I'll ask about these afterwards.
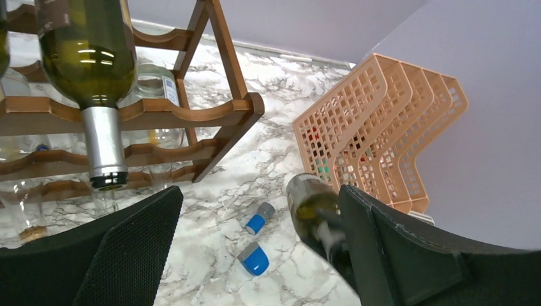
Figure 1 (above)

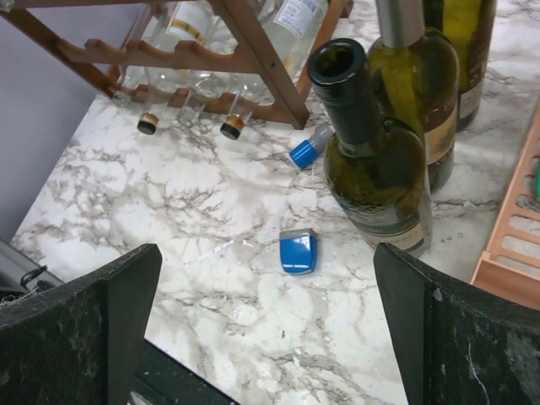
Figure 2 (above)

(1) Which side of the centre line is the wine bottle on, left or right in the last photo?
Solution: Right.
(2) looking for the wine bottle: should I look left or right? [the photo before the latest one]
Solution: Left.
